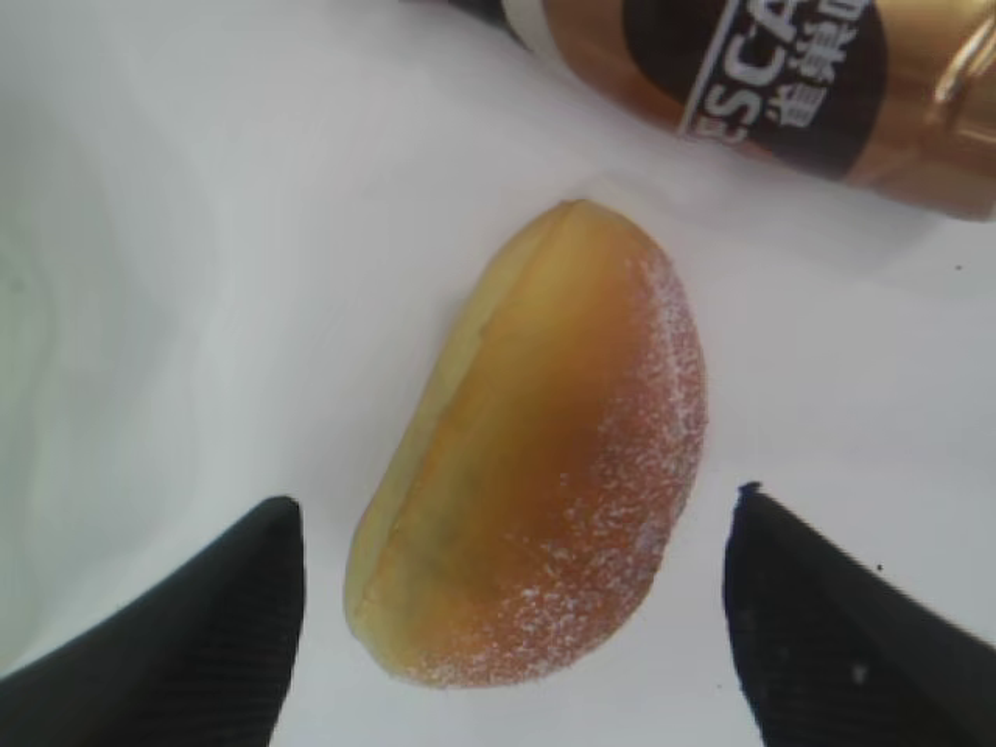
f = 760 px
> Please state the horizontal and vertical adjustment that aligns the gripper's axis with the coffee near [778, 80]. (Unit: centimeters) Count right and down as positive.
4.5, -6.8
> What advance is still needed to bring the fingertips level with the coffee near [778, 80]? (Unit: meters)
0.037
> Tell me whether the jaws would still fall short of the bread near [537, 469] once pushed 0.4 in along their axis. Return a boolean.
true
